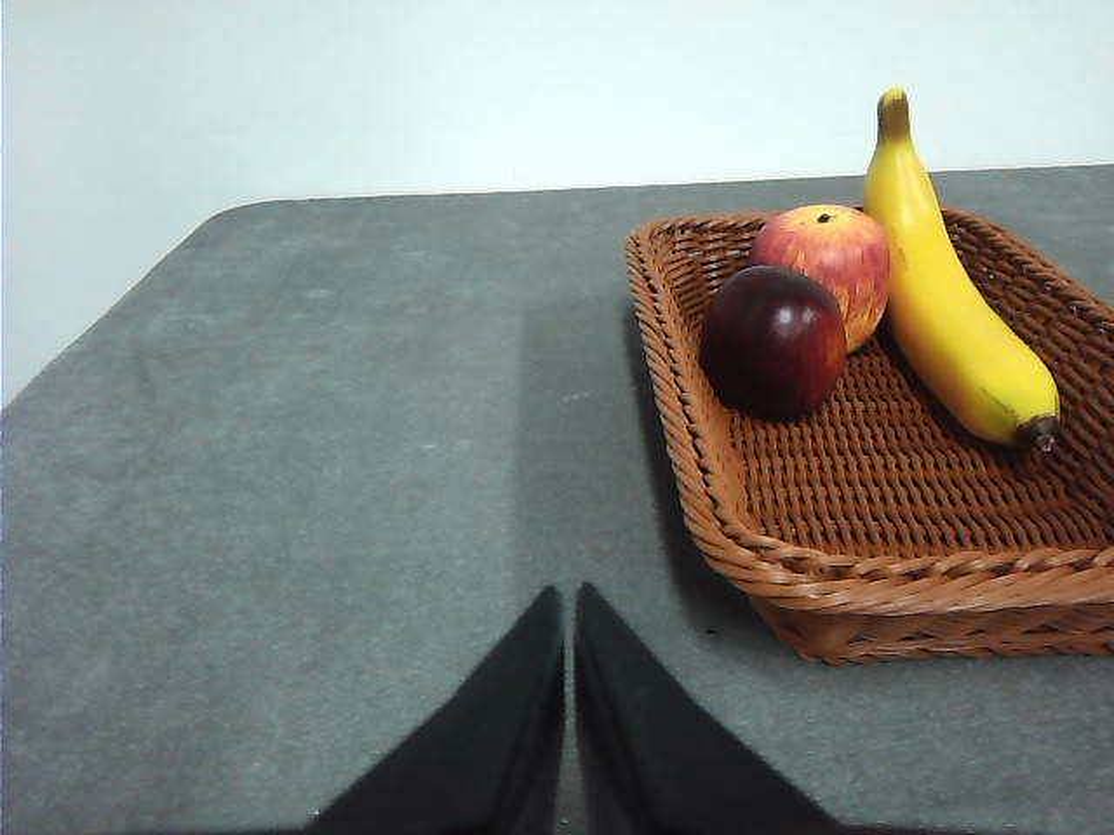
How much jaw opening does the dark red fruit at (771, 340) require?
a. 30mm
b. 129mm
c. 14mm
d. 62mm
d

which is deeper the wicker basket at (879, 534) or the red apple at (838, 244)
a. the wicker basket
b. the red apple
b

